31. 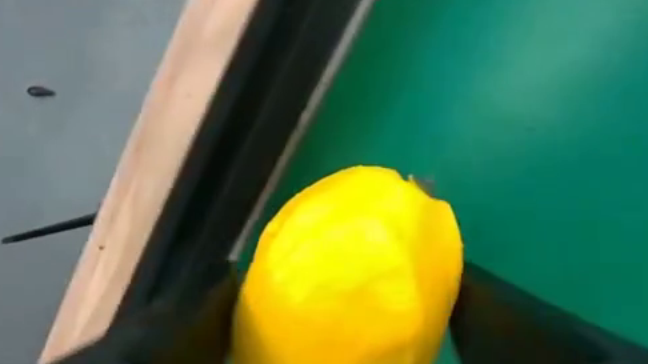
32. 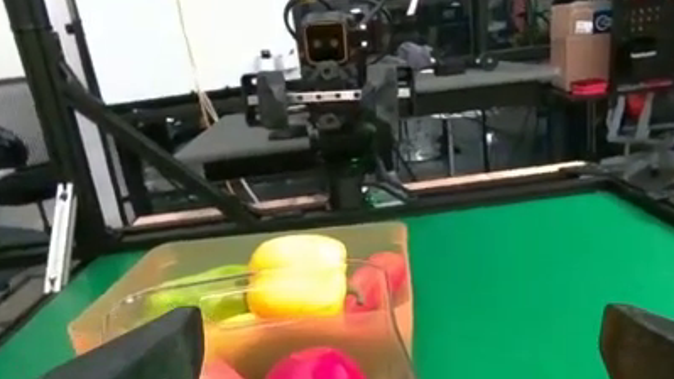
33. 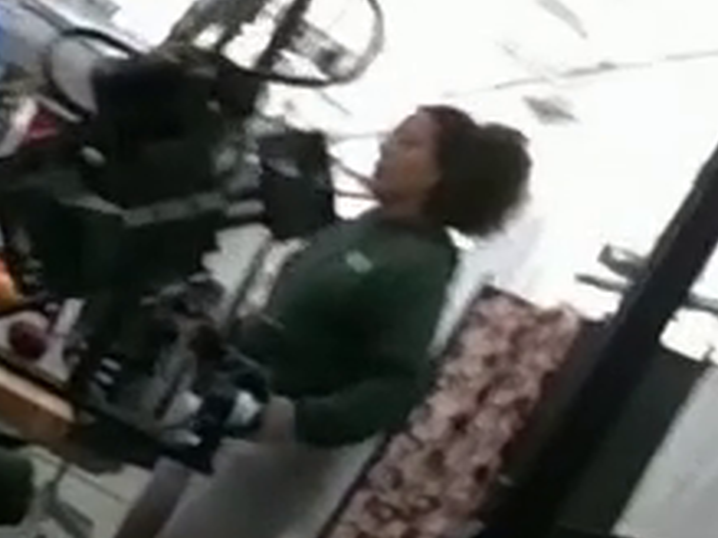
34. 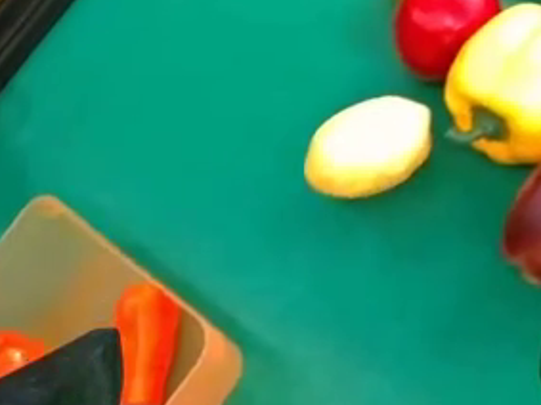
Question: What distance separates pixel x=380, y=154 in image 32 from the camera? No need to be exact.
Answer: Approx. 773 mm

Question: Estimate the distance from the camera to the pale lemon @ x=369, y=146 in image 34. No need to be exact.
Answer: Approx. 371 mm

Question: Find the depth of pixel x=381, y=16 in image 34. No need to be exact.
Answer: Approx. 474 mm

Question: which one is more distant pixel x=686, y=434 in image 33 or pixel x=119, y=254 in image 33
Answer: Pixel x=686, y=434 in image 33

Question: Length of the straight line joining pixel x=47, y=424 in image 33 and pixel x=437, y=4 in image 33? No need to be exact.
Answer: Approx. 3236 mm

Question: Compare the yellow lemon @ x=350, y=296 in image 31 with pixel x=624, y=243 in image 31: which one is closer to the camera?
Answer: The yellow lemon @ x=350, y=296 in image 31

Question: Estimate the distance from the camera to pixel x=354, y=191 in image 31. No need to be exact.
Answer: Approx. 85 mm

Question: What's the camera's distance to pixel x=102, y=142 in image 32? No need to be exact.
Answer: Approx. 3447 mm

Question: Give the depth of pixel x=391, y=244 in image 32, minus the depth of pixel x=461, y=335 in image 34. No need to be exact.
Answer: 178 mm

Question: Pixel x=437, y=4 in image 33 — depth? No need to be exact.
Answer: Approx. 4516 mm

